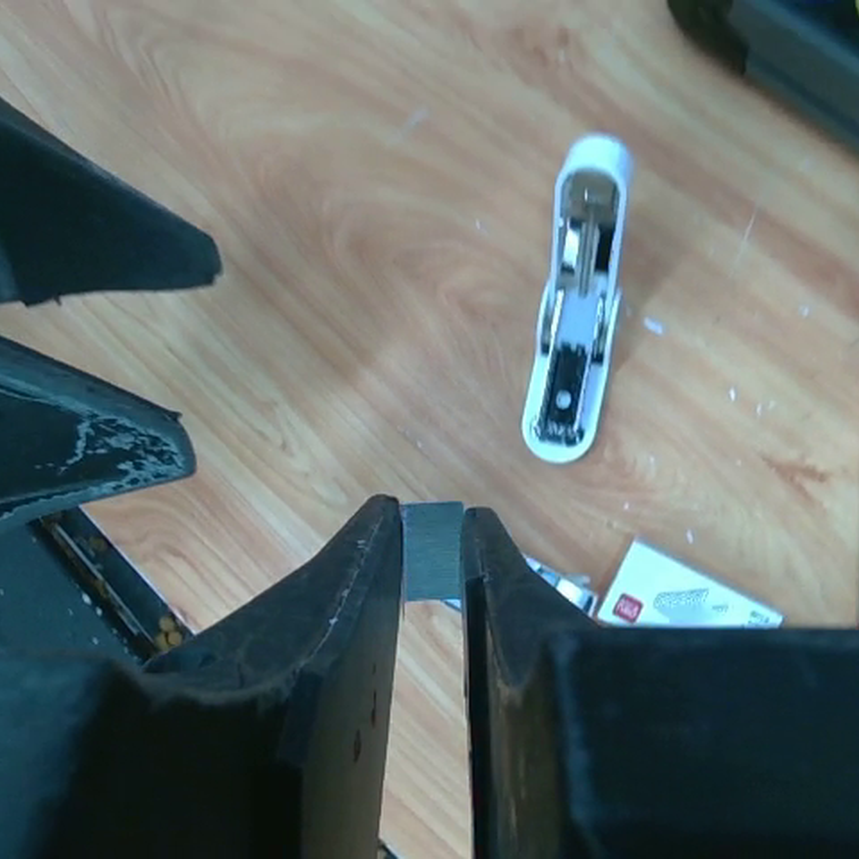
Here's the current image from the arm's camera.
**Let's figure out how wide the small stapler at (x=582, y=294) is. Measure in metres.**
0.026

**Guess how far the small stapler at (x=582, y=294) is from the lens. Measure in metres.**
0.272

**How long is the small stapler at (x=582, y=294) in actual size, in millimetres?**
112

